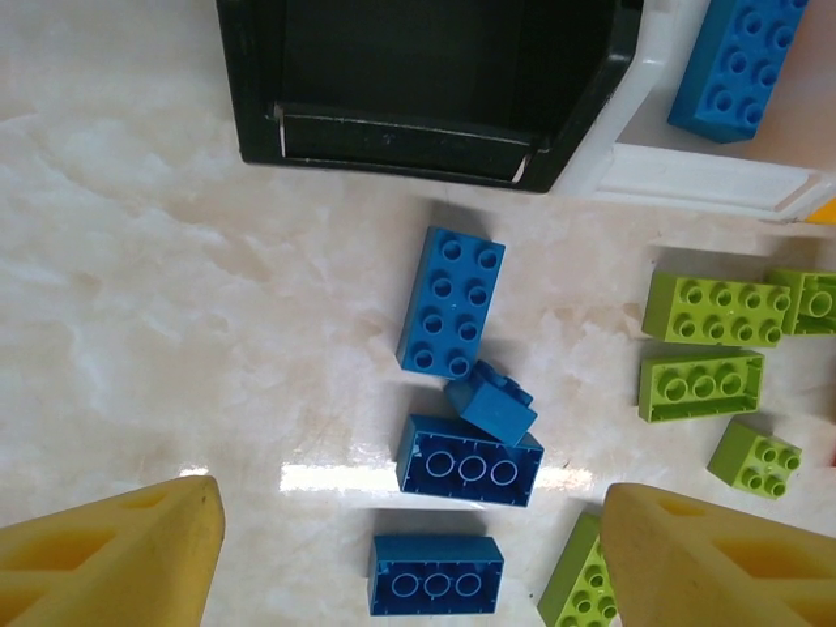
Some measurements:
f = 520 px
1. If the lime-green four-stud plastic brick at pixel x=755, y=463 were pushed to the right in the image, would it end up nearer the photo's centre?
no
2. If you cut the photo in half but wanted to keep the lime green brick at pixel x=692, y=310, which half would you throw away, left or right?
left
